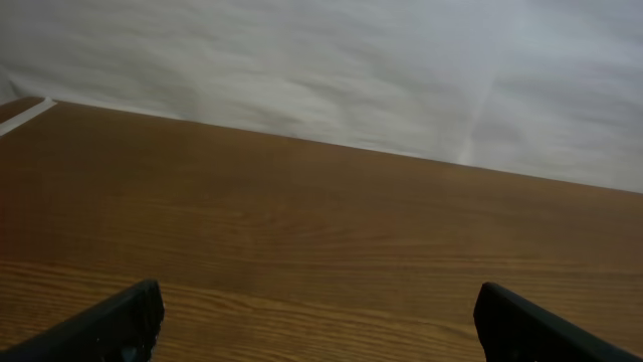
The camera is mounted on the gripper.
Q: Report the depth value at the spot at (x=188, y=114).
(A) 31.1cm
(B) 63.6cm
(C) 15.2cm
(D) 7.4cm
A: B
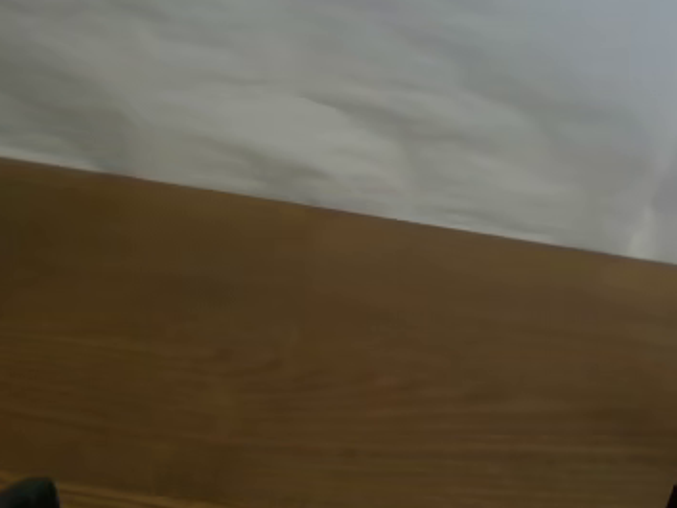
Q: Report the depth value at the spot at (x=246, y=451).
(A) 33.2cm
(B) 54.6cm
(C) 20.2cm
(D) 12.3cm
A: A
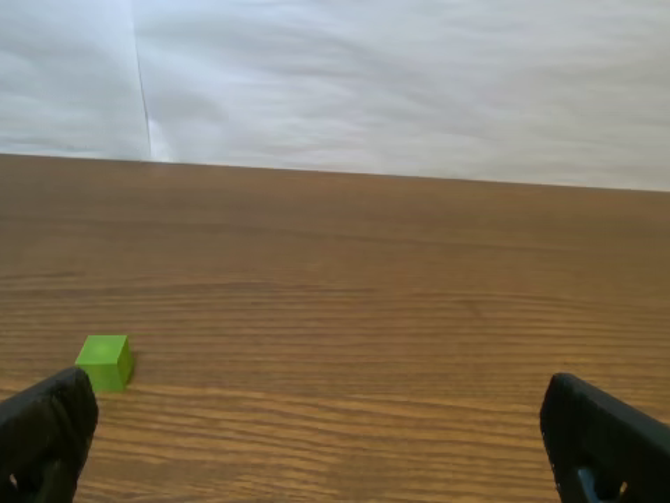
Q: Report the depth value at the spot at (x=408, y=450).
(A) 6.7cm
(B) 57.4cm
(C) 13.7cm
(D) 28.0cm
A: D
